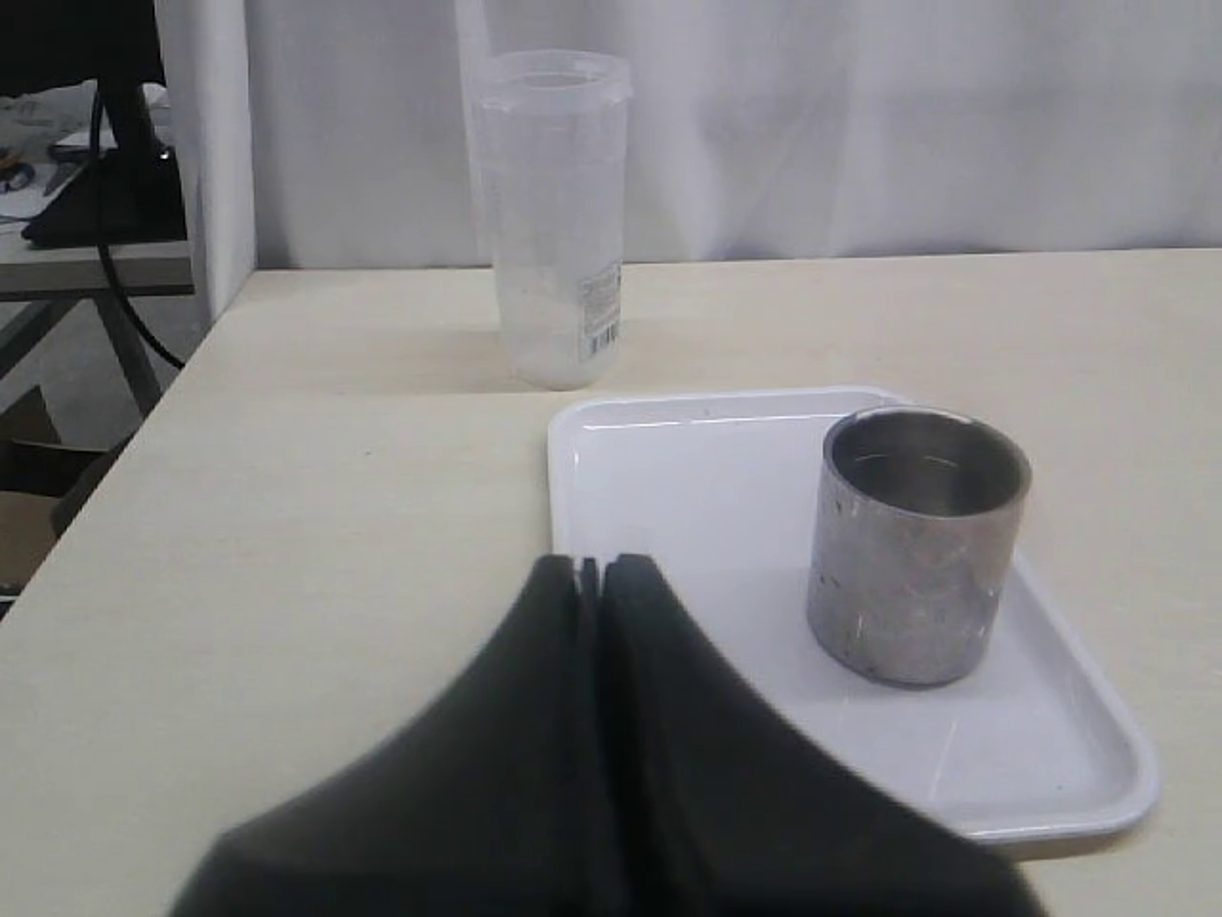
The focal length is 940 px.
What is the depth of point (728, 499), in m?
0.44
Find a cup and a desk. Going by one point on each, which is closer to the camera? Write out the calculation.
Cup: pixel (917, 545), depth ~ 32.0 cm
Desk: pixel (88, 262), depth ~ 71.7 cm
Depths: 32.0 < 71.7
Closer to the camera: cup
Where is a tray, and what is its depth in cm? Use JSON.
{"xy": [669, 480], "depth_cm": 45.7}
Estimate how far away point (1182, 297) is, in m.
0.62
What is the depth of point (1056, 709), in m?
0.34
